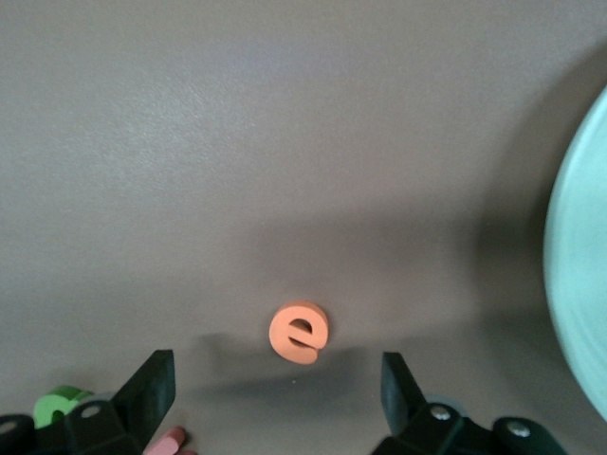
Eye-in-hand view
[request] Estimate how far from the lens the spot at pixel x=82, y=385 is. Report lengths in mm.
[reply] Its depth is about 175mm.
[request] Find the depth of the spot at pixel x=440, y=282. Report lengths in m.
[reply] 0.159m.
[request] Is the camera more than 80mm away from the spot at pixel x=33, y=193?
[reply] Yes.
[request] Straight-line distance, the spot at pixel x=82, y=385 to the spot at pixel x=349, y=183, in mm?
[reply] Straight line: 159mm.
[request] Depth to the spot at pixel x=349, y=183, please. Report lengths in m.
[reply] Depth: 0.157m.
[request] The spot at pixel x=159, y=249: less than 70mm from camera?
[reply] No.
